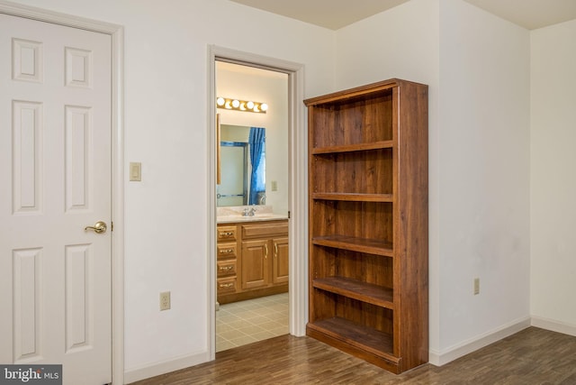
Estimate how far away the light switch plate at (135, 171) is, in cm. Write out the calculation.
Edges: (135, 162), (135, 181)
Real span ≈ 11.8 cm
Apparent span = 181 - 162 = 19 px
Focal length ≈ 440 px
Distance = focal length · real span / apparent span = 440 · 11.8 / 19 = 273.3 cm
